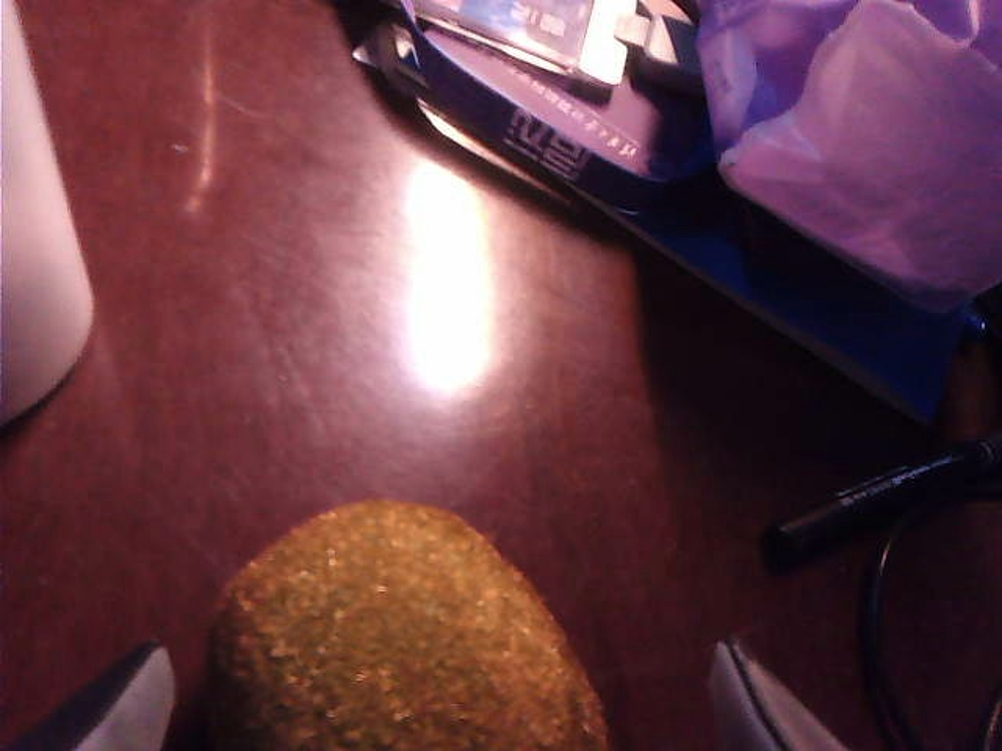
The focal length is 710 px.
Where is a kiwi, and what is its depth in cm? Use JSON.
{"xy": [400, 636], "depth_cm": 10.4}
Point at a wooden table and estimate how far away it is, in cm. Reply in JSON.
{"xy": [313, 312], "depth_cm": 18.0}
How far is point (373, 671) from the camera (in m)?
0.101
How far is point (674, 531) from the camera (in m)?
0.186
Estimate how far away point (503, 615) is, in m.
0.111
